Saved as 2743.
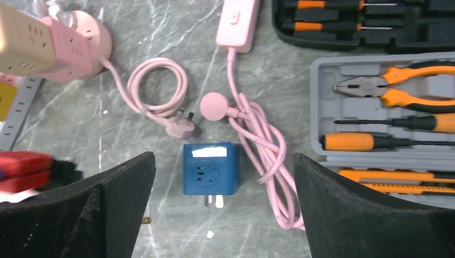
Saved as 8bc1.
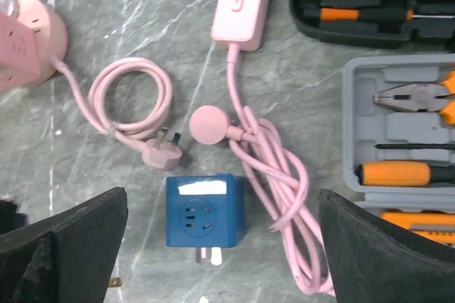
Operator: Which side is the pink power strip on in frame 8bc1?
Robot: Left
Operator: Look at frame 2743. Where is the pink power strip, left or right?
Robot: Left
